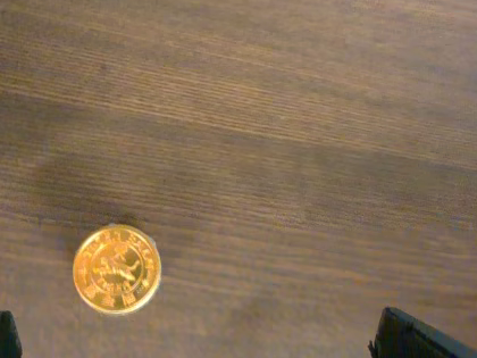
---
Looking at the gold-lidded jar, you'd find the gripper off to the right in this shot.
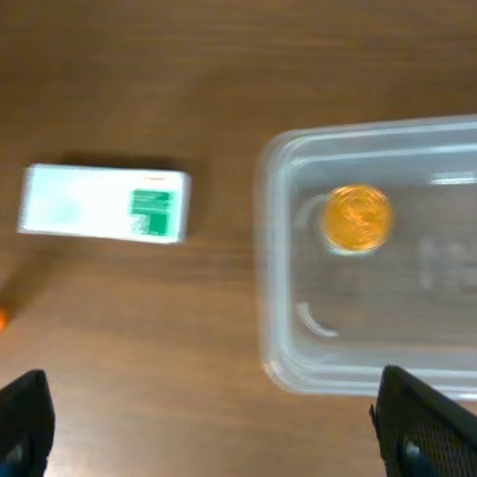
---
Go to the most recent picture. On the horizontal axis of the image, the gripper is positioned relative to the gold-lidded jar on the left.
